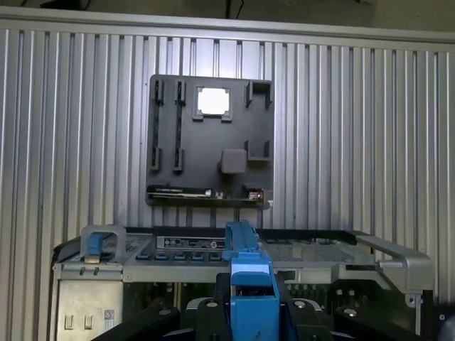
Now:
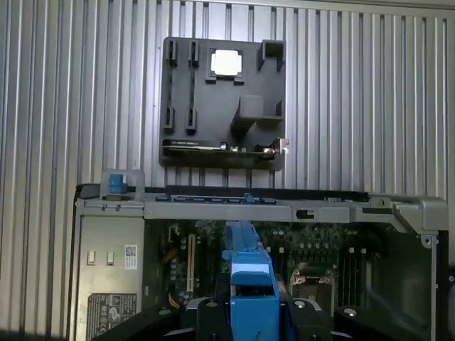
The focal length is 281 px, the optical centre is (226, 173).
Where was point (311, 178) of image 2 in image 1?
[299, 214]
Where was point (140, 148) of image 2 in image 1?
[126, 187]
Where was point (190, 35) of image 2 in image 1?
[177, 71]
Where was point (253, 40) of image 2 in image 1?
[241, 76]
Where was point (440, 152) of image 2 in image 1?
[431, 188]
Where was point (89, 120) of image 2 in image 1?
[74, 159]
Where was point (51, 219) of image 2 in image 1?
[37, 259]
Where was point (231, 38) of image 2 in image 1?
[219, 73]
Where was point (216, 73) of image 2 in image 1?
[203, 112]
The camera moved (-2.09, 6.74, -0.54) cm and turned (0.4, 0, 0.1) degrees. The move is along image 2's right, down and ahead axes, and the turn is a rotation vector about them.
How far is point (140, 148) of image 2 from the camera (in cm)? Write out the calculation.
Match in image 1: (126, 187)
Lens distortion: small
Without the rotation = (126, 187) rotated by (-0.4, 0, -0.1) degrees = (126, 189)
Shift in y = 189 - 148 = 41 px
Pixels from centre = 189 - 173 = 16 px
Depth = (focal length * move down - pixels from centre * move ahead) / shift = (281 * 6.74 - 16 * (-0.54)) / 41 = (1893.94 - (-8.64)) / 41 = 1902.58 / 41 = 46.4 cm
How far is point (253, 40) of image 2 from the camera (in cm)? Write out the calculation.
Match in image 1: (241, 76)
Lens distortion: small
Without the rotation = (241, 76) rotated by (-0.4, 0, -0.1) degrees = (241, 78)
Shift in y = 78 - 40 = 38 px
Pixels from centre = 78 - 173 = -95 px
Depth = (focal length * move down - pixels from centre * move ahead) / shift = (281 * 6.74 - (-95) * (-0.54)) / 38 = (1893.94 - 51.3) / 38 = 1842.64 / 38 = 48.5 cm
